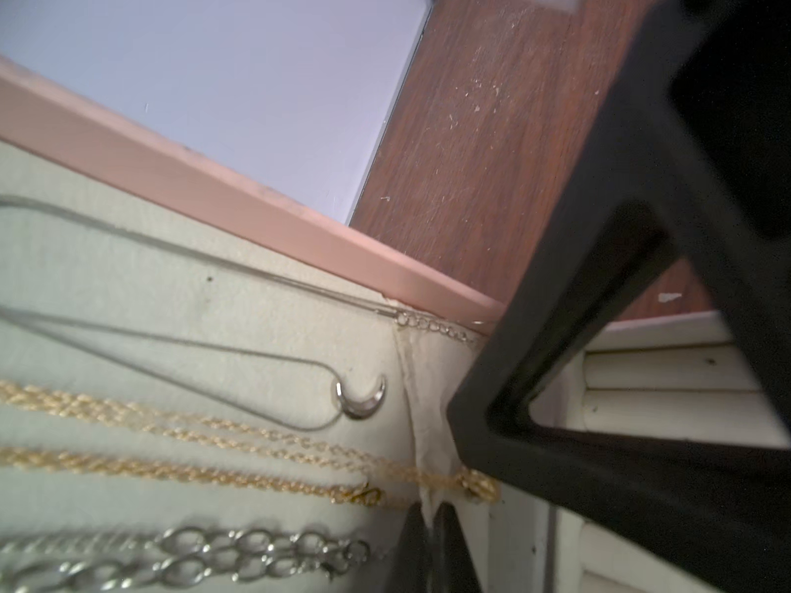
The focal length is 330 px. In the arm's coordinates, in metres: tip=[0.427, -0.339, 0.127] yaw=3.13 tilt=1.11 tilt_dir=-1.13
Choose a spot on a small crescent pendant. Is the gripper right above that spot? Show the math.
Small crescent pendant: at (361, 403)
Spot straight below the gripper: (441, 506)
Gap right in the image ~ -0.005 m
Gap up in the image ~ 0.024 m
Image right, in the arm's axes = (cos(yaw), sin(yaw)) = (cos(3.13), sin(3.13)) = (-1.000, 0.012)
Image up, in the arm's axes = (-sin(yaw), cos(yaw)) = (-0.012, -1.000)
Move = gap right * image right + gap up * image up = -0.005 * (-1.000, 0.012) + 0.024 * (-0.012, -1.000) = (0.005, -0.024) m
New position = tip + move = (0.427, -0.339) + (0.005, -0.024) = (0.432, -0.363) m
Length of the move = sqrt(0.005**2 + (-0.024)**2) = 0.025 m
Lined up (within 0.02 m)? 0.025 >= 0.02, so no
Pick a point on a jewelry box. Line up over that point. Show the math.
Jewelry box: at (236, 197)
Spot straight below the gripper: (441, 506)
Gap right in the image ~ 0.001 m
Gap up in the image ~ 0.059 m
Image right, in the arm's axes = (cos(yaw), sin(yaw)) = (cos(3.13), sin(3.13)) = (-1.000, 0.012)
Image up, in the arm's axes = (-sin(yaw), cos(yaw)) = (-0.012, -1.000)
Move = gap right * image right + gap up * image up = 0.001 * (-1.000, 0.012) + 0.059 * (-0.012, -1.000) = (-0.002, -0.059) m
New position = tip + move = (0.427, -0.339) + (-0.002, -0.059) = (0.425, -0.398) m
Length of the move = sqrt((-0.002)**2 + (-0.059)**2) = 0.059 m
Lined up already (within 0.02 m)? 0.059 >= 0.02, so no
